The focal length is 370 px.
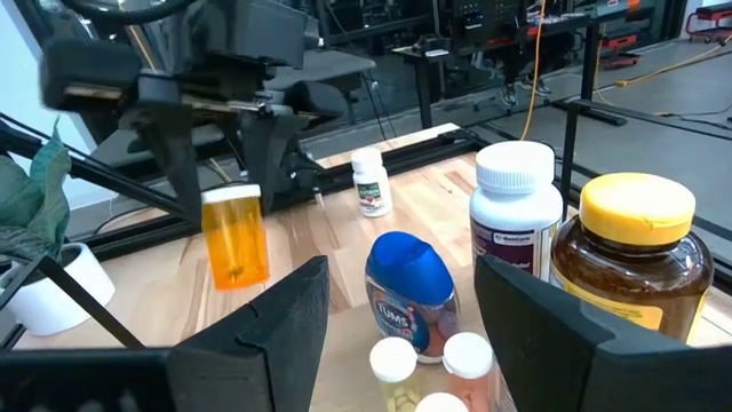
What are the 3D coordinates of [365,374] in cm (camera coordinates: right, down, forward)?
(-0.6, 12.3, 27.2)

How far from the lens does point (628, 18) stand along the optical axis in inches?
145.72

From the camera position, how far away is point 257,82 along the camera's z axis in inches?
9.40

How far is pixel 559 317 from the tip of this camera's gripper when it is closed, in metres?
0.049

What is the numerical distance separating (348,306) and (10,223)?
37.6 centimetres

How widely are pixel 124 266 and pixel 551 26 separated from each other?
2.593m

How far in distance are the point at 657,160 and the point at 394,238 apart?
8.252 feet

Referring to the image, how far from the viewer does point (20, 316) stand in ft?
1.408

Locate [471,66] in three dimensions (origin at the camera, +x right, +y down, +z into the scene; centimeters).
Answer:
(92.7, -132.2, 347.3)

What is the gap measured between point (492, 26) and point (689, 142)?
1422 millimetres

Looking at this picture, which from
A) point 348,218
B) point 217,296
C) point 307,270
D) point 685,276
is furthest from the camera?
point 348,218

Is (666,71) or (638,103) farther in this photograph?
(666,71)

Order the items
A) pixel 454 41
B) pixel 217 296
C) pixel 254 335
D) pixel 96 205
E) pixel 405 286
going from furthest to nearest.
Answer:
pixel 96 205 > pixel 454 41 > pixel 217 296 > pixel 405 286 > pixel 254 335

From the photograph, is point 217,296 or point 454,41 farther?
point 454,41

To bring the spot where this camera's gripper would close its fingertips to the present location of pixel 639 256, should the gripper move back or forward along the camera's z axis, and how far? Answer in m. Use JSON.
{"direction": "forward", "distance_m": 0.061}

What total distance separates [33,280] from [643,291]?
0.585 m

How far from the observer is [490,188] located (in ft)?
0.816

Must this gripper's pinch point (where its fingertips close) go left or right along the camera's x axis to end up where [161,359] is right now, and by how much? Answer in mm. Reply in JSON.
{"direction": "left", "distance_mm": 30}

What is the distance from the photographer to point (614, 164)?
2.179 meters

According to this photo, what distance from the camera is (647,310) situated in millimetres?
166

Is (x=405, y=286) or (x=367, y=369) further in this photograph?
(x=367, y=369)

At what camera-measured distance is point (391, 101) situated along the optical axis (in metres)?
3.518

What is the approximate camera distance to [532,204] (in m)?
0.239

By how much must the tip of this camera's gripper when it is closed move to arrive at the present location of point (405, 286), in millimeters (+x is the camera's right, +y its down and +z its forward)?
(10, 31, 124)

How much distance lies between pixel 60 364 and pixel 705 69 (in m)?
4.612

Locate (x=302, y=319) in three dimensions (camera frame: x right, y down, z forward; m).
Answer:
(-0.015, 0.023, 0.076)

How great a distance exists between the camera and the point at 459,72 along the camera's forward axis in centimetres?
347.3
